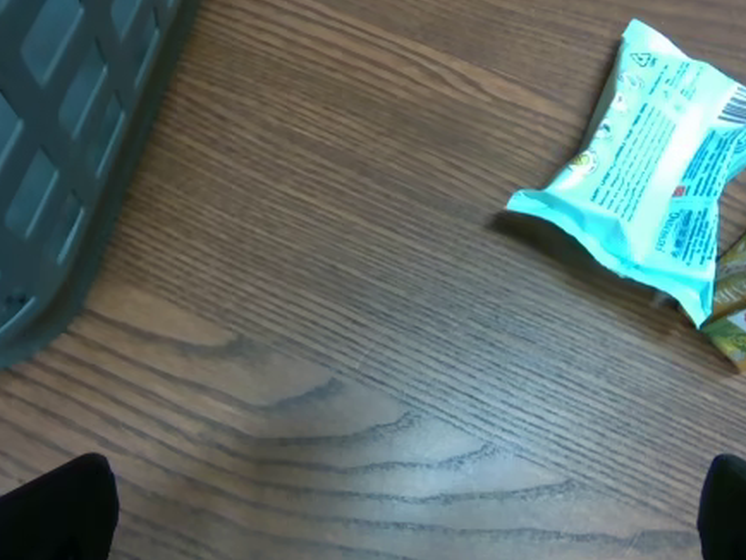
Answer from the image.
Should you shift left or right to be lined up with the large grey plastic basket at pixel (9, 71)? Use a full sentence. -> To reach the large grey plastic basket at pixel (9, 71), the hand has to go left.
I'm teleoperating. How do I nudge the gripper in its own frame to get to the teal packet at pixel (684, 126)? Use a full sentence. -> To land the fingertips on the teal packet at pixel (684, 126), translate the gripper 120 mm right, 32 mm up and 168 mm forward.
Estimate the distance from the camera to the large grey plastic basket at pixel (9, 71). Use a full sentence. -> The large grey plastic basket at pixel (9, 71) is at a depth of 121 mm.
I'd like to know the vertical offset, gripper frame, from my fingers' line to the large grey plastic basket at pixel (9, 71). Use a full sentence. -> The up/down offset of the large grey plastic basket at pixel (9, 71) from the tool axis, in the gripper frame, is 62 mm up.
